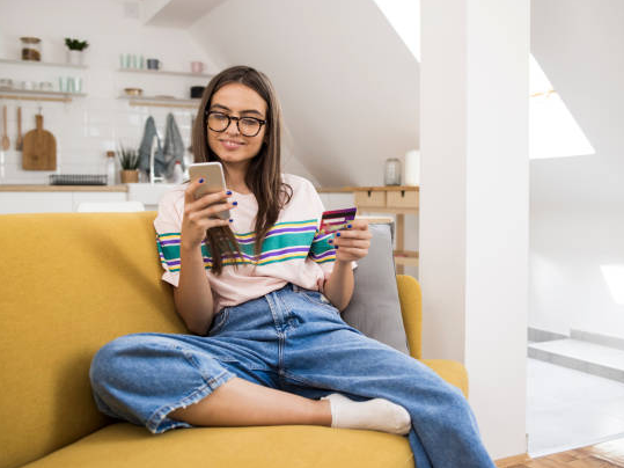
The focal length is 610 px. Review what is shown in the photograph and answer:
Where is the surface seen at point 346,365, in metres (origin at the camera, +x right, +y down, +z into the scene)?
(0.08, 0.29, 1.33)

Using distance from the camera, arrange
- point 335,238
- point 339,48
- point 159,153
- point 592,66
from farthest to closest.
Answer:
1. point 159,153
2. point 339,48
3. point 592,66
4. point 335,238

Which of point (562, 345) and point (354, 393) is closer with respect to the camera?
point (354, 393)

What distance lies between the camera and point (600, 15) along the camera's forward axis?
2.49m

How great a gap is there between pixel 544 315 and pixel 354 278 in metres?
2.49

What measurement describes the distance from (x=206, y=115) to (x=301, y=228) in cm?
39

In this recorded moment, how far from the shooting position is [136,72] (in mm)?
5312

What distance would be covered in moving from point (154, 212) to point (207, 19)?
3.81 m

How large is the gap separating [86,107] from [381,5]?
9.29 ft

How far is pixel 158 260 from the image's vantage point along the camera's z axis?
1.52 m

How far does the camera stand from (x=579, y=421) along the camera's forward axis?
2.47m

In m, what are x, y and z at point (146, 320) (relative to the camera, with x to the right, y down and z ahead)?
(-0.39, 0.20, 1.45)

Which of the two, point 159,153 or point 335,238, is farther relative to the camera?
point 159,153

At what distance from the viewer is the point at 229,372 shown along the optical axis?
4.04 feet

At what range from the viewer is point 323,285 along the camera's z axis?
5.35 feet

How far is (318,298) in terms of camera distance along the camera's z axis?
158cm

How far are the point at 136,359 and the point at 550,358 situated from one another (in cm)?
282

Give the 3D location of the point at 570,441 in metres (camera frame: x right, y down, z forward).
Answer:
(0.95, 0.77, 2.25)

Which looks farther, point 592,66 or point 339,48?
point 339,48

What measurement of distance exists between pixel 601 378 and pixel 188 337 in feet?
8.24

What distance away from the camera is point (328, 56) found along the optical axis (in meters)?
4.23

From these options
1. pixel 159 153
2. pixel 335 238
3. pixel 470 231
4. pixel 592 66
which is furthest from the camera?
pixel 159 153

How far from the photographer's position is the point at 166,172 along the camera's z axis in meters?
5.33
